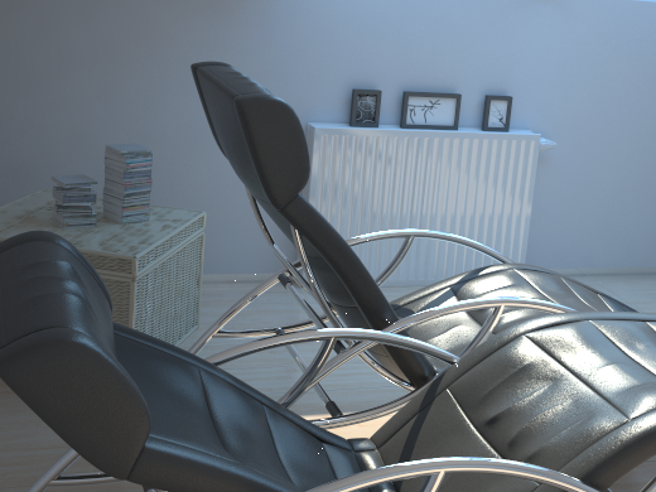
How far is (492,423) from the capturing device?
2839mm

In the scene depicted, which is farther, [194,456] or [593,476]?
[593,476]

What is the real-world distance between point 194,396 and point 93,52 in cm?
272

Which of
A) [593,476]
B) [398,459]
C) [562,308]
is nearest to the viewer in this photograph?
[593,476]

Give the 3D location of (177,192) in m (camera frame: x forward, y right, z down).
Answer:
(5.28, -0.70, -0.25)

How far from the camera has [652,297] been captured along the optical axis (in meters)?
5.77

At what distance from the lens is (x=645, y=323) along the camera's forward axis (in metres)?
3.14

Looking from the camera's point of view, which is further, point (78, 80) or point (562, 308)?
point (78, 80)

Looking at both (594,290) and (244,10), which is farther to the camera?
(244,10)

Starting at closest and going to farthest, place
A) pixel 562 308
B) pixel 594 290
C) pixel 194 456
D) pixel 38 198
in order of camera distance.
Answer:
pixel 194 456
pixel 562 308
pixel 594 290
pixel 38 198

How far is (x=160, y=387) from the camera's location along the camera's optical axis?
2.59m

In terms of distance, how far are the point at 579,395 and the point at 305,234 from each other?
2.93 feet

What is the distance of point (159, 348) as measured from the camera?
9.11 ft

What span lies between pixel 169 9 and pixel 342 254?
87.8 inches

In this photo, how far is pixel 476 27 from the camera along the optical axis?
5.47 m

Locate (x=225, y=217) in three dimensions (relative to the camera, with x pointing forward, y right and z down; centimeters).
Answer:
(539, -49, -14)

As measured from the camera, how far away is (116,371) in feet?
6.84

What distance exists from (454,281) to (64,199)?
1.50m

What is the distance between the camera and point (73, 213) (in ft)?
14.2

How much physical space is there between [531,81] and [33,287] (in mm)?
3825

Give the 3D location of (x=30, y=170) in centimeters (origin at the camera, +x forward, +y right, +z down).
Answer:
(506, -131, -34)

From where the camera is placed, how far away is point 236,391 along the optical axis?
2815 millimetres

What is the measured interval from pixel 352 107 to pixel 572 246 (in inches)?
59.7
